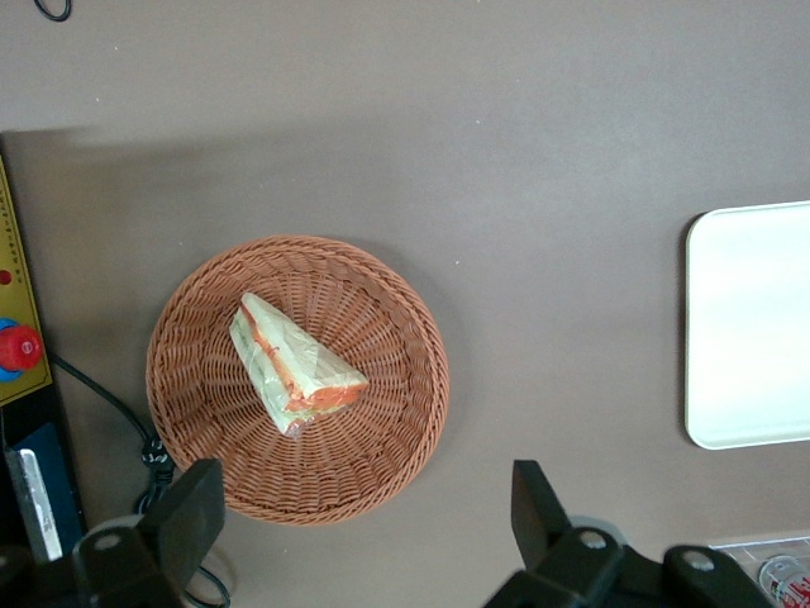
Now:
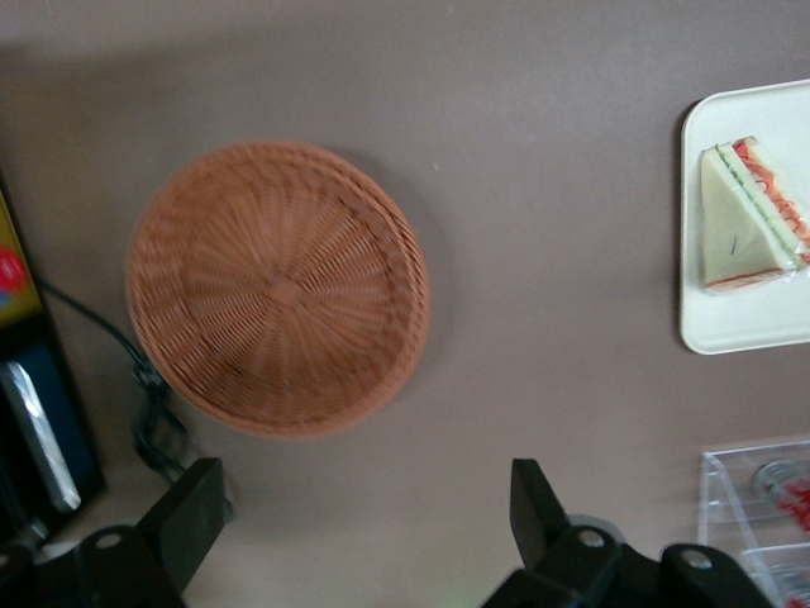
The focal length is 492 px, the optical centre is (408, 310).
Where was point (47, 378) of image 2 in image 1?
[51, 456]
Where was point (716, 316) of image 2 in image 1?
[719, 412]
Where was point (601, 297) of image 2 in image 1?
[610, 390]
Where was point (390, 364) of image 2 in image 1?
[405, 451]
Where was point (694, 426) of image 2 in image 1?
[698, 519]
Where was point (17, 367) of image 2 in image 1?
[23, 446]
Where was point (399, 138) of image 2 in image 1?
[423, 234]
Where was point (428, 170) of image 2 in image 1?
[449, 265]
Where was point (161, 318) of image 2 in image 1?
[177, 399]
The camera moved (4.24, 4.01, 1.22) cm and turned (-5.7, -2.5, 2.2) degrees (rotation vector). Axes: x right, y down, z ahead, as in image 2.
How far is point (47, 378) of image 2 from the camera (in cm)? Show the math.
Match in image 1: (51, 456)
Lens distortion: small
Corrected for the turn = (51, 456) rotated by (5.7, 2.5, -2.2) degrees = (96, 413)
Shift in x = 96 − 47 = 49 px
Pixels from centre = 96 − 408 = -312 px
Depth = (focal length × move right − pixels from centre × move ahead) / shift = (492 × 4.24 − (-312) × 1.22) / 49 = (2086.08 − (-380.64)) / 49 = 2466.72 / 49 = 50.3 cm
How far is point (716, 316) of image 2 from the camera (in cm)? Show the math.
Match in image 1: (719, 412)
Lens distortion: small
Corrected for the turn = (719, 412) rotated by (5.7, 2.5, -2.2) degrees = (748, 352)
Shift in y = 352 − 316 = 36 px
Pixels from centre = 352 − 310 = 42 px
Depth = (focal length × move down − pixels from centre × move ahead) / shift = (492 × 4.01 − 42 × 1.22) / 36 = (1972.92 − 51.24) / 36 = 1921.68 / 36 = 53.4 cm
